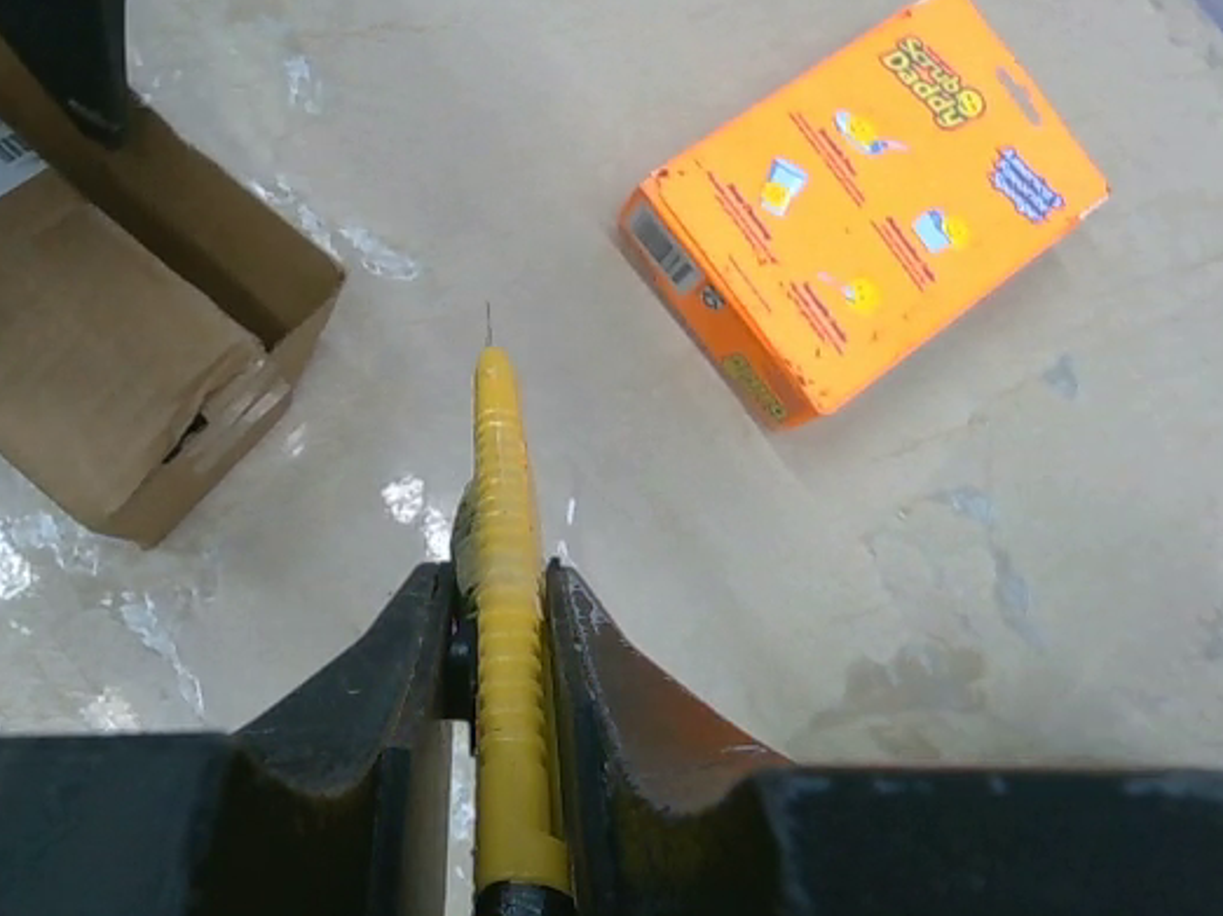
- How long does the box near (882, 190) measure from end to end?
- 15.9 cm
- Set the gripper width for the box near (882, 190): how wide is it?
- 10.3 cm
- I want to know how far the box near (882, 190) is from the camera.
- 32.9 cm
